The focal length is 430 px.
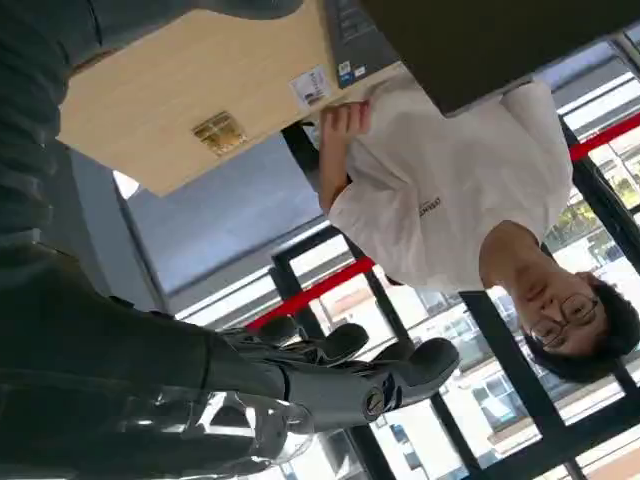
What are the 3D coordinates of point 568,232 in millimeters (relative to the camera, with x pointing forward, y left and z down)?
(3113, -1855, -57)

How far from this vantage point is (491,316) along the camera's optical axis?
3.034 metres

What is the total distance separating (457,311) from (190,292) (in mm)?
2185

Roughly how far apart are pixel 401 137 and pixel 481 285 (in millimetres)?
361

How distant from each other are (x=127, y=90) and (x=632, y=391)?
333.0cm

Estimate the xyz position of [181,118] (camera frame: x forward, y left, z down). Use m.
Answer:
(0.568, 0.177, -0.157)

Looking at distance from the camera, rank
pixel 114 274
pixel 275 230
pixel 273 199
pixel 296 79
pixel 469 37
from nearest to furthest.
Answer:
pixel 469 37 → pixel 296 79 → pixel 114 274 → pixel 273 199 → pixel 275 230

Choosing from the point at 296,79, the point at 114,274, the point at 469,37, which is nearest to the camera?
the point at 469,37

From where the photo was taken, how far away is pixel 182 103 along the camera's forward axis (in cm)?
54.3

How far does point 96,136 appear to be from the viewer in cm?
52.8

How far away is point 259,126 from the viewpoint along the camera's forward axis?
26.06 inches

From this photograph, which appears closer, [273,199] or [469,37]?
[469,37]

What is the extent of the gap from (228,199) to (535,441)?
8.231ft

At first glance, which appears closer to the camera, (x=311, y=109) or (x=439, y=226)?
(x=311, y=109)

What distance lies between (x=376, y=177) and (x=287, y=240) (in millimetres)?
2774

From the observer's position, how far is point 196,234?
2807 millimetres

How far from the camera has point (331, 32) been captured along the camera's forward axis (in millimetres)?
537

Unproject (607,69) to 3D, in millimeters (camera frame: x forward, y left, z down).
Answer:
(2915, -2023, -1202)

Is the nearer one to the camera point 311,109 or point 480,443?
point 311,109

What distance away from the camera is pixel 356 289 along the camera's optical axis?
3503 mm

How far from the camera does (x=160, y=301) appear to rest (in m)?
1.591

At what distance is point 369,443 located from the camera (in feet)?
10.093

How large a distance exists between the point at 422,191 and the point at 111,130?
1.977 ft
